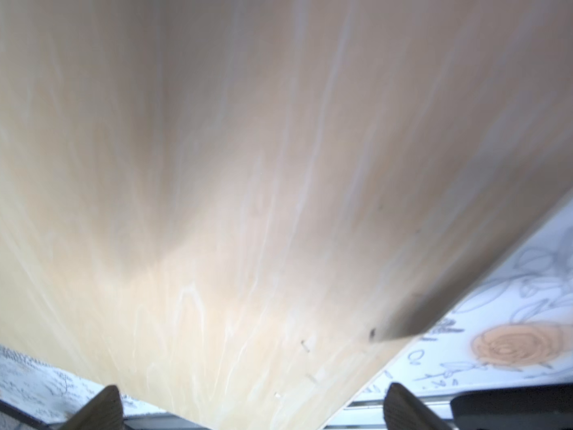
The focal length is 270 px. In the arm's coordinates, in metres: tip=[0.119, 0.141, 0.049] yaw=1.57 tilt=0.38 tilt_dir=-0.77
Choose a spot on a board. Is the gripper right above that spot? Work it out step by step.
Board: pixel (202, 196)
Where the gripper would land: (273, 315)
Gap right in the image: about -0.027 m
Gap up in the image: about 0.052 m
Image right, in the arm's axes = (cos(yaw), sin(yaw)) = (cos(1.57), sin(1.57)) = (0.001, 1.000)
Image up, in the arm's axes = (-sin(yaw), cos(yaw)) = (-1.000, 0.001)
Move = gap right * image right + gap up * image up = -0.027 * (0.001, 1.000) + 0.052 * (-1.000, 0.001) = (-0.052, -0.027) m
Target = tip + move = (0.119, 0.141) + (-0.052, -0.027) = (0.067, 0.114) m
Distance to move = sqrt((-0.052)^2 + (-0.027)^2) = 0.059 m
Lined up (within 0.02 m)? 0.059 >= 0.02, so no
